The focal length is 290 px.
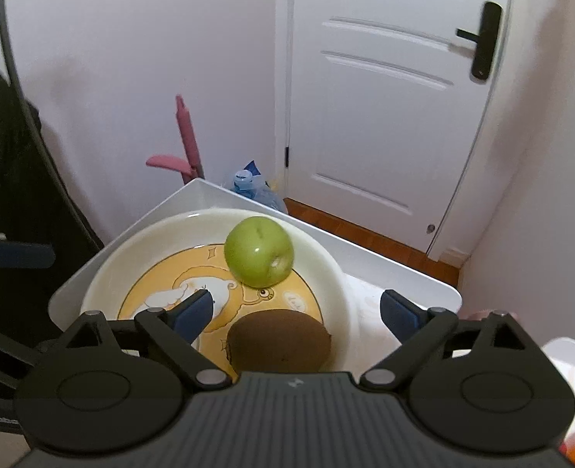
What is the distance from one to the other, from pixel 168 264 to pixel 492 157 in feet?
3.437

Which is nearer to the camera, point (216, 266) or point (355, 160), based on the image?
point (216, 266)

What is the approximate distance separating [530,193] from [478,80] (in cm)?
39.5

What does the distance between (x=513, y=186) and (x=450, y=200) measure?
0.277 metres

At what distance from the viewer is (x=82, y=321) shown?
0.244ft

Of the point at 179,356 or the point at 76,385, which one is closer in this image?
the point at 76,385

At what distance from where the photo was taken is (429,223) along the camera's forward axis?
1133 millimetres

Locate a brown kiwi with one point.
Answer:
(279,342)

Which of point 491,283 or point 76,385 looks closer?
point 76,385

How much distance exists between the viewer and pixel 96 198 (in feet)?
2.025

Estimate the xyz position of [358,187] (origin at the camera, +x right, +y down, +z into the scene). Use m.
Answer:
(0.307, -0.203, 1.217)

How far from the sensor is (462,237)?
1.076 metres

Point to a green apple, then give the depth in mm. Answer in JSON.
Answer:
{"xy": [259, 256], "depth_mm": 200}

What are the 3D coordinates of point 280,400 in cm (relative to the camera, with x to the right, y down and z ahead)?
(-0.2, 3.4, 5.1)

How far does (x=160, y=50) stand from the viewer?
58.2 cm

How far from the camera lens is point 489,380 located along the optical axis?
0.155 feet

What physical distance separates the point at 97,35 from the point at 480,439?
2.473 feet

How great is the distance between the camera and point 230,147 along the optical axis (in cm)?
103.3

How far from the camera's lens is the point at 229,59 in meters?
0.809
